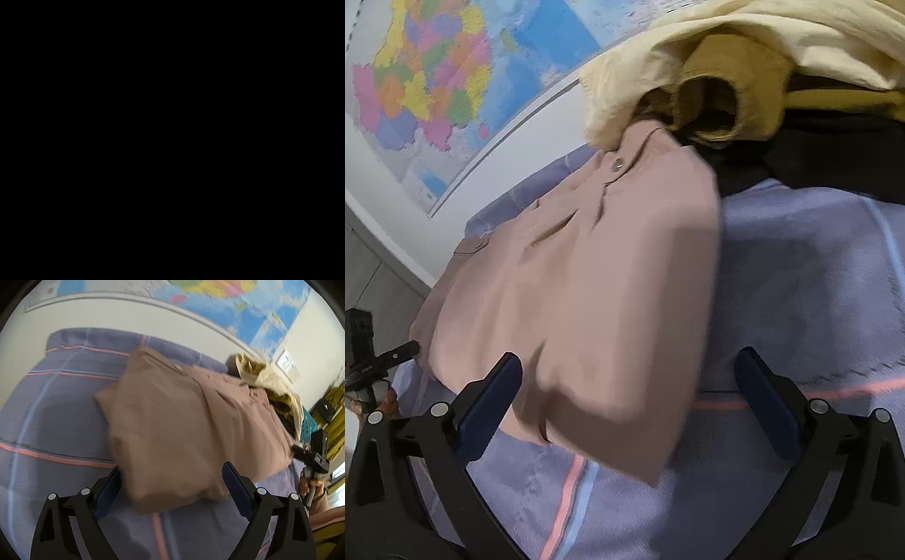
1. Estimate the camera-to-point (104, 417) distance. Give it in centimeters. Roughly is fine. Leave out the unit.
14
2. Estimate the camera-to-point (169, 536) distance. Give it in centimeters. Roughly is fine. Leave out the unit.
8
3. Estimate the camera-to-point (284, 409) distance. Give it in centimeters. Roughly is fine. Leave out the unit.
33
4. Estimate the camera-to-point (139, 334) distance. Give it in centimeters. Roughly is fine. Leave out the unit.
28
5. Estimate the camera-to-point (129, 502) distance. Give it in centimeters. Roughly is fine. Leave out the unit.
9
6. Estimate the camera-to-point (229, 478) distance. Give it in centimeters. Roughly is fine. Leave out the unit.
9
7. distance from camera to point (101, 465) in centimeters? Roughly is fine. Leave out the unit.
11
